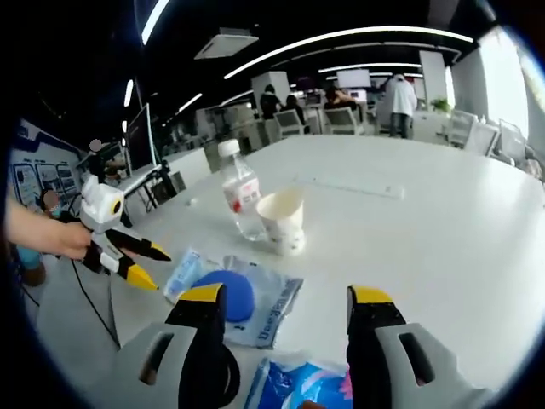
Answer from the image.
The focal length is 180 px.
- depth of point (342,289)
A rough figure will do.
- It's 20 cm away.
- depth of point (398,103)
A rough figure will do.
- It's 178 cm away.
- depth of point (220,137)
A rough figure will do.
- It's 468 cm away.
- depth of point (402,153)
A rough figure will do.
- It's 54 cm away.
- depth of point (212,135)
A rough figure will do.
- It's 487 cm away.
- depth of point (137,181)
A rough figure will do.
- It's 45 cm away.
